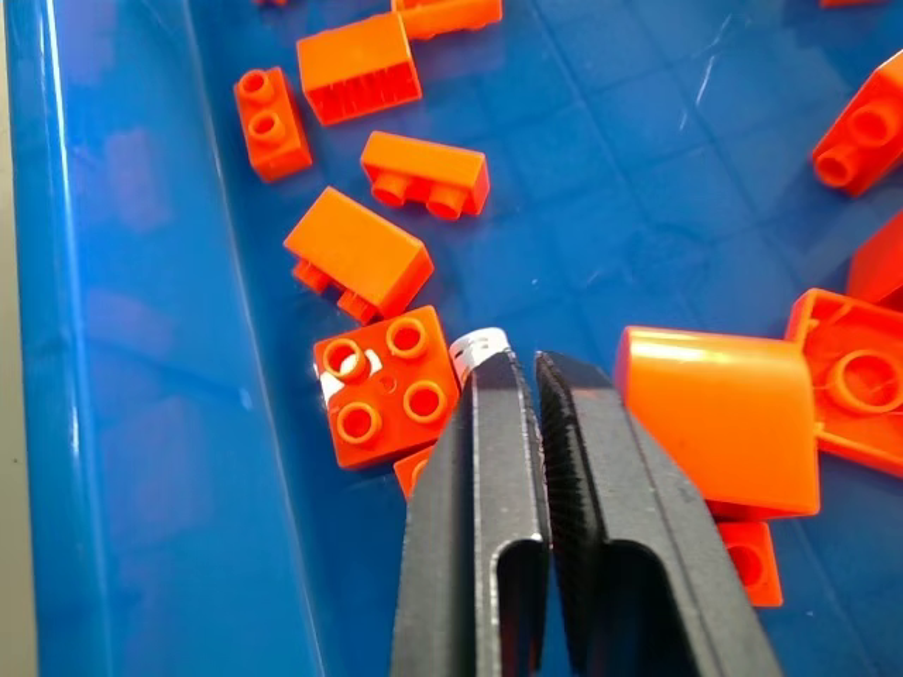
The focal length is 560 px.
Of the square four-stud brick at (384, 394) and the curved orange brick at (720, 418), the one nearer the lens is the curved orange brick.
The real width of the square four-stud brick at (384, 394) is roughly 30 millimetres.
